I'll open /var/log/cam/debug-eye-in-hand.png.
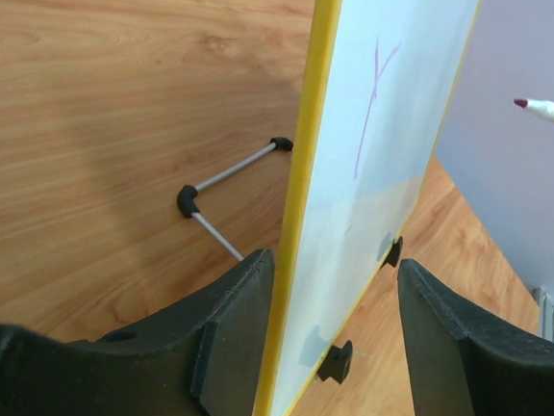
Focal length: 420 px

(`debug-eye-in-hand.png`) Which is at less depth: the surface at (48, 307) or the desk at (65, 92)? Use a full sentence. Between the surface at (48, 307) and the desk at (65, 92), the one more in the foreground is the surface at (48, 307).
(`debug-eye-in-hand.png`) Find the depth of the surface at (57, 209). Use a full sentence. From the look of it, the surface at (57, 209) is 24.8 cm from the camera.
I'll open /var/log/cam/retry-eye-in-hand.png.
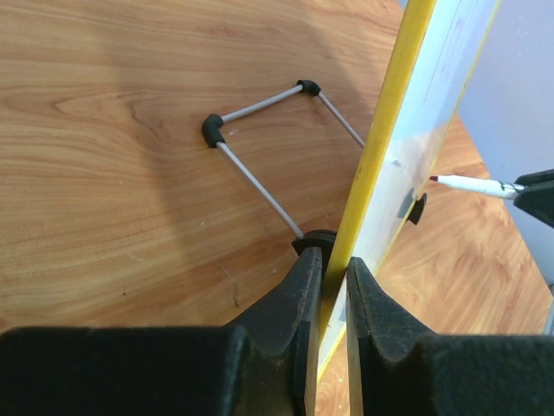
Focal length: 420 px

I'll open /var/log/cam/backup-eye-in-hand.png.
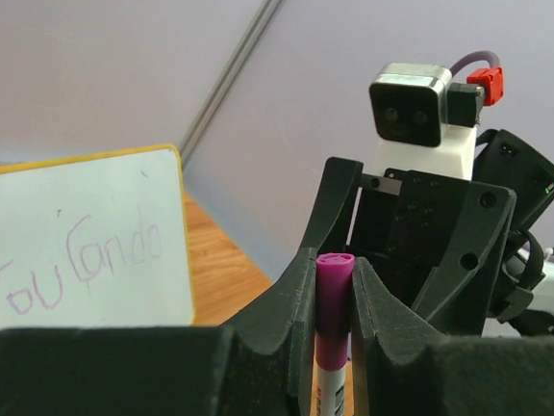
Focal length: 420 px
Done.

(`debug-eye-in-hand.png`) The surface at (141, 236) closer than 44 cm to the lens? yes
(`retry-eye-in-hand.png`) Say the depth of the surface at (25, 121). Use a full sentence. The surface at (25, 121) sits 21.3 cm from the camera.
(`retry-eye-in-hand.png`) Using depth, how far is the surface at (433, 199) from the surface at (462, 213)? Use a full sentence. distance from the surface at (433, 199) to the surface at (462, 213) is roughly 6.8 cm
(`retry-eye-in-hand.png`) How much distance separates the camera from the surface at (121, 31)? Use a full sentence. The estimated depth of the surface at (121, 31) from the camera is 27.5 cm.
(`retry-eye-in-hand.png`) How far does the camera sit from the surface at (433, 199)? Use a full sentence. The image puts the surface at (433, 199) at a depth of 47.8 cm.
